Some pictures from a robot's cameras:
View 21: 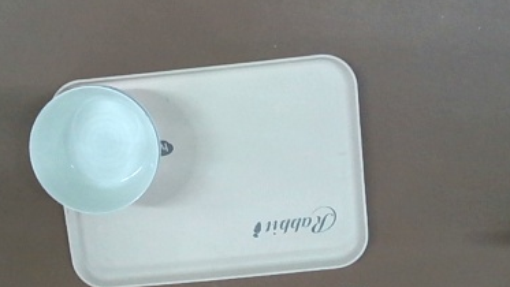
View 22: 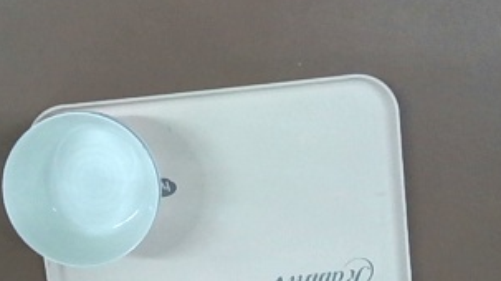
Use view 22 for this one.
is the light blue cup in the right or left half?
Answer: left
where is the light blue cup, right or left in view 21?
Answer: left
